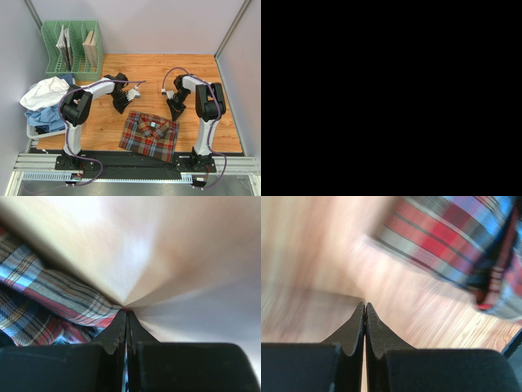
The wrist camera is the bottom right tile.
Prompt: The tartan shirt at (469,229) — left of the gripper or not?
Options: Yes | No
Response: No

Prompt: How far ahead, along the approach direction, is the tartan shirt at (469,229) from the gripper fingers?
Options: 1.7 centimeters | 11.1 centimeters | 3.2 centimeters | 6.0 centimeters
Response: 3.2 centimeters

